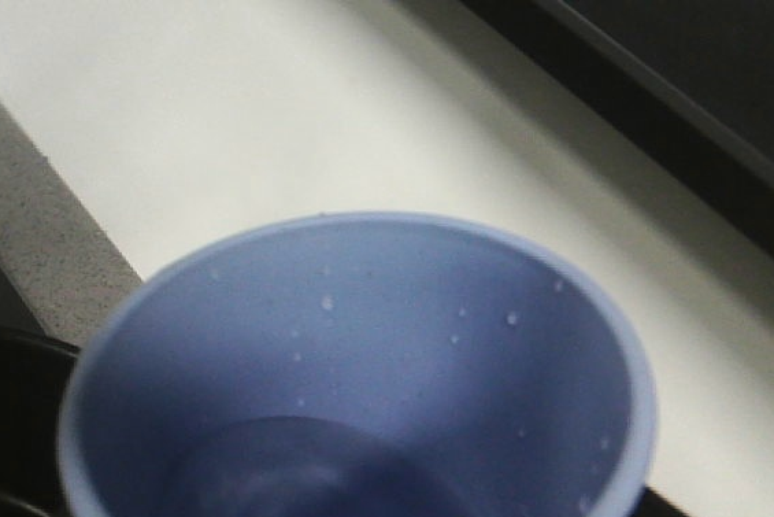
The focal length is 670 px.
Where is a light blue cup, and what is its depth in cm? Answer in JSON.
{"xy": [362, 343], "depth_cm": 13.3}
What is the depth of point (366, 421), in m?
0.141
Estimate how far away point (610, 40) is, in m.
0.266
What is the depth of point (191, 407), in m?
0.118
